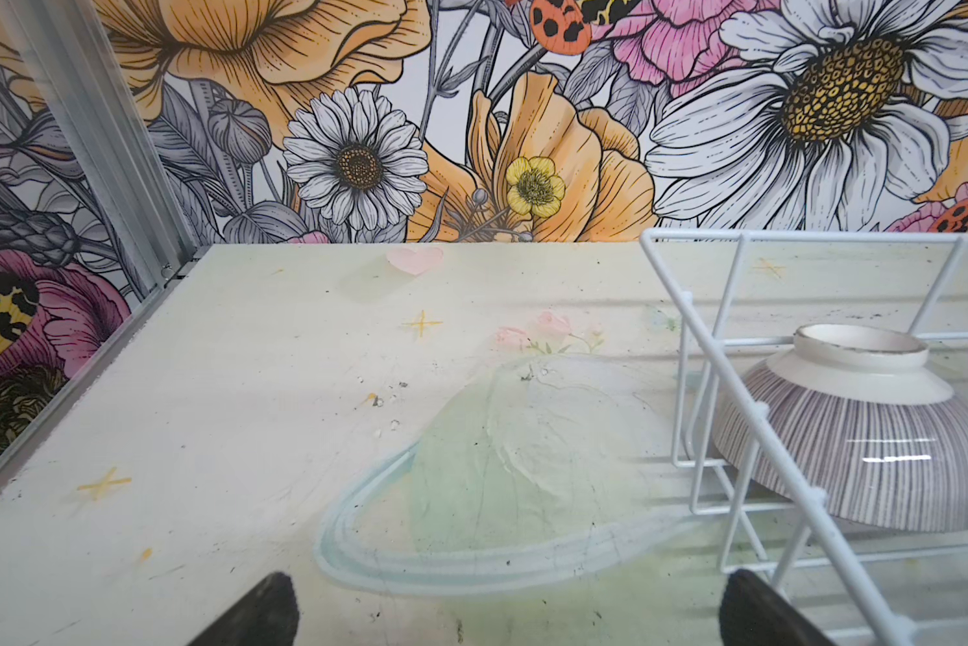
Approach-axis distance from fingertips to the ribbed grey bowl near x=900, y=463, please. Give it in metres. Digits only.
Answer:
0.068
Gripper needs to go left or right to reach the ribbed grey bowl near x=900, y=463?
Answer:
right
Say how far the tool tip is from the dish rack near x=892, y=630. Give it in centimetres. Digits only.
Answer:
7.5
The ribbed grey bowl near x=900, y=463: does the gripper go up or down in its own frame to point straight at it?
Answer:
down
